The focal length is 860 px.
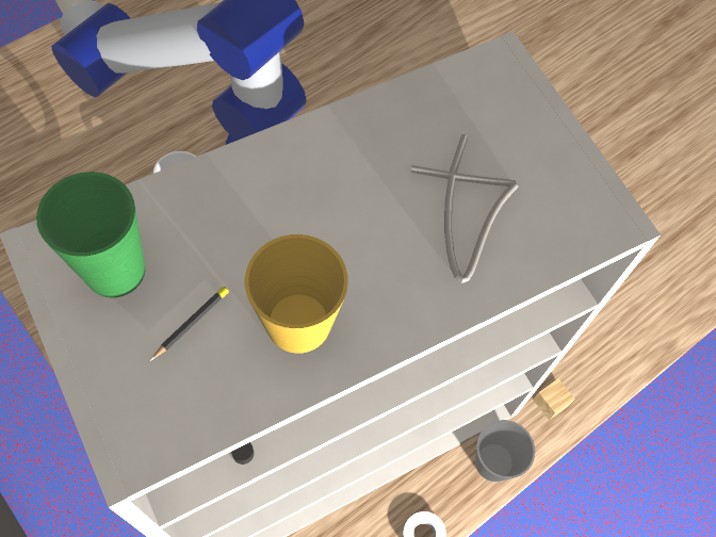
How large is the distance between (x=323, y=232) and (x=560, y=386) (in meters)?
0.682

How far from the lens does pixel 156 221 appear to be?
2.469ft

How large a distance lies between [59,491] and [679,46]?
176.5cm

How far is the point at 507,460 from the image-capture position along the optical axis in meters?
1.292

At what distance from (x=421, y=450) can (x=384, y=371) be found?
0.611 metres

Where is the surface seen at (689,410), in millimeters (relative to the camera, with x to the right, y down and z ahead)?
(907, 389, 2328)

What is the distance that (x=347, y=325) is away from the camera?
720 mm

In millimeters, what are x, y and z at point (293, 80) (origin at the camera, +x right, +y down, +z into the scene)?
(-99, -290, 1329)

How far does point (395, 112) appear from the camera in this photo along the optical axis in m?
0.812

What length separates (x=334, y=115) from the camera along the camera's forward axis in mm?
807

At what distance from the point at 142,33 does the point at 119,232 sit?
0.635m

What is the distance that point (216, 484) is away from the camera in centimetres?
80.8

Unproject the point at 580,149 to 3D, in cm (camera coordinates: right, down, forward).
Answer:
(20.9, -11.2, 80.4)

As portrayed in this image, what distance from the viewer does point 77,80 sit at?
137.2 cm

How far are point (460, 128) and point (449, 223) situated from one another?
106 millimetres

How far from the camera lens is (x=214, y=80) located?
1.562 m

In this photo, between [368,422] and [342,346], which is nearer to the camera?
[342,346]

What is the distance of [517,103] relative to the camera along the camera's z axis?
82.3 cm

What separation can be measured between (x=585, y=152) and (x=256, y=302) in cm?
35.2
